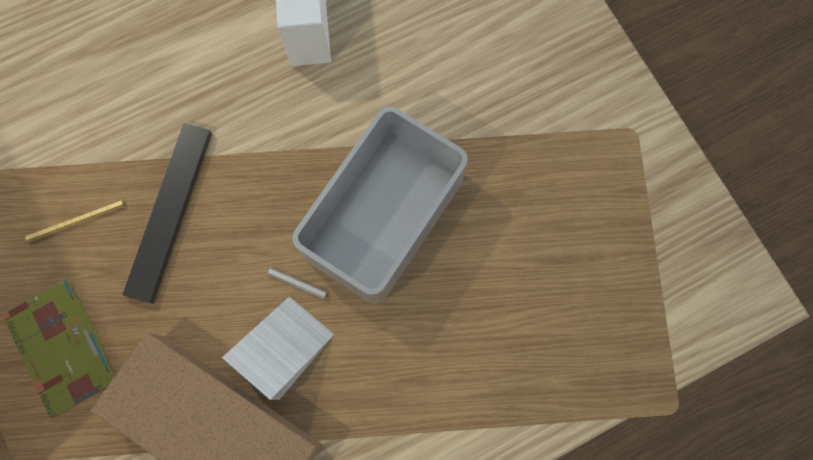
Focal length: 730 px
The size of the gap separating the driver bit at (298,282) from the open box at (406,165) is 1cm.
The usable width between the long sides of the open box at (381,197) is 7cm.
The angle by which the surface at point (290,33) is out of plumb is 0°.
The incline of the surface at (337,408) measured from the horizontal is 0°.
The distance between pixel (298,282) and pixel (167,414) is 13cm.
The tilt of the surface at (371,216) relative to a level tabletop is 0°.
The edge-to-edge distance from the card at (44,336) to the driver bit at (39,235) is 4cm.
